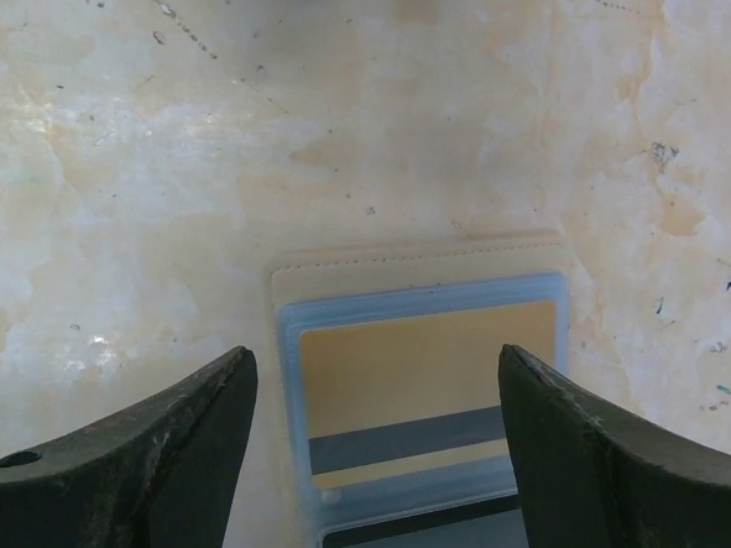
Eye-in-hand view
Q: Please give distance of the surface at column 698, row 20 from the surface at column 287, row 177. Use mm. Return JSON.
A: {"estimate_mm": 160}
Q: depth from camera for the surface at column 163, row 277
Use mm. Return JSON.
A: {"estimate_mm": 162}
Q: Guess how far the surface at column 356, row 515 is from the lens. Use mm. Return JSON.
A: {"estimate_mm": 174}
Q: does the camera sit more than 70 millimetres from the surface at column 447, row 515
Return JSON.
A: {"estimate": true}
